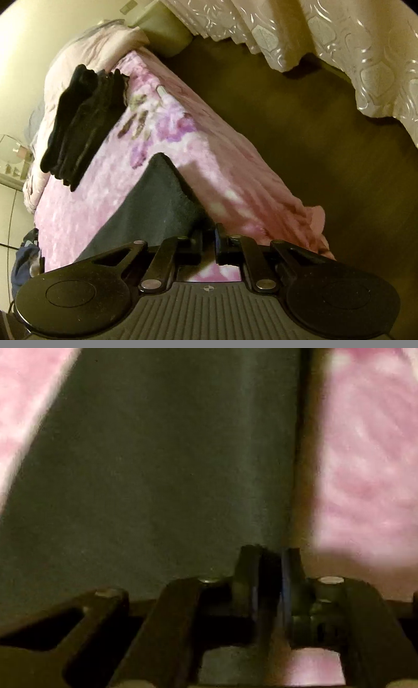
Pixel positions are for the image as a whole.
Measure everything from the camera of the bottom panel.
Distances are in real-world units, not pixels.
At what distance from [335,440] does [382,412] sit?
2.4cm

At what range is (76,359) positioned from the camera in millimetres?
237

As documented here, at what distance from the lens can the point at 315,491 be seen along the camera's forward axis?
0.615ft

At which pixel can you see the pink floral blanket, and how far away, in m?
(413, 446), 0.181 m

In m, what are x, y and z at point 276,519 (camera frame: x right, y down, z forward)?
(0.026, 0.000, 0.181)

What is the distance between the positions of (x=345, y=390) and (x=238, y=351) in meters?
0.055

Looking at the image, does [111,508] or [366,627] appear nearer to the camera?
[366,627]

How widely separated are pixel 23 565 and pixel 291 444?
132 mm

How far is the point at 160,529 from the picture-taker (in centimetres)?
19.5

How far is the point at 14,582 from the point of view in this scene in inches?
8.01

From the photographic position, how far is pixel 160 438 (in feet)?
0.691

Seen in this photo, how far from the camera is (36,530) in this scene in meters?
0.210

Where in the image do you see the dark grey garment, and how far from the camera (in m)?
(179, 421), 0.211 m

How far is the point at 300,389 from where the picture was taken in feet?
0.652

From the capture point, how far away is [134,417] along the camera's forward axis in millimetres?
217

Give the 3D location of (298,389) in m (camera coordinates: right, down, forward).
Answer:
(0.039, -0.056, 0.196)

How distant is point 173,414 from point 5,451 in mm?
103

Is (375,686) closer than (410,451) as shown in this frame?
Yes

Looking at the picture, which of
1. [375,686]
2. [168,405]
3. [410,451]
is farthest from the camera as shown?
[168,405]
